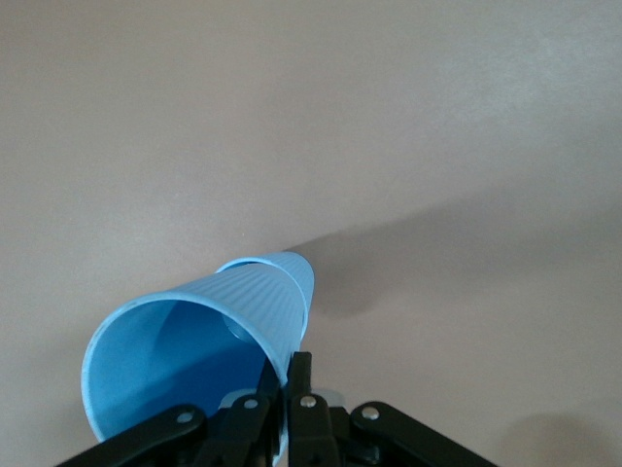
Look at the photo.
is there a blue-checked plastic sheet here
nope
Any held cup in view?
yep
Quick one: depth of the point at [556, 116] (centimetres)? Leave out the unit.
32.4
